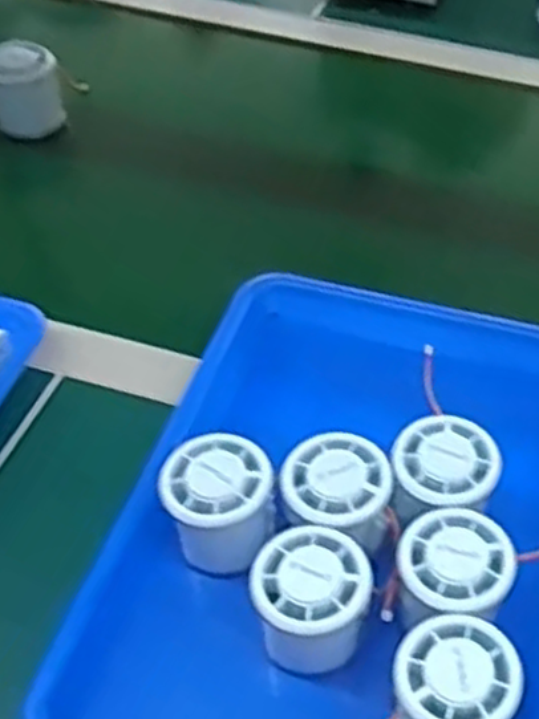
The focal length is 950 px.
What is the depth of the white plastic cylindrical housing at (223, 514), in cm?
51.7
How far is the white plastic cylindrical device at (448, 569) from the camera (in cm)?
48.4
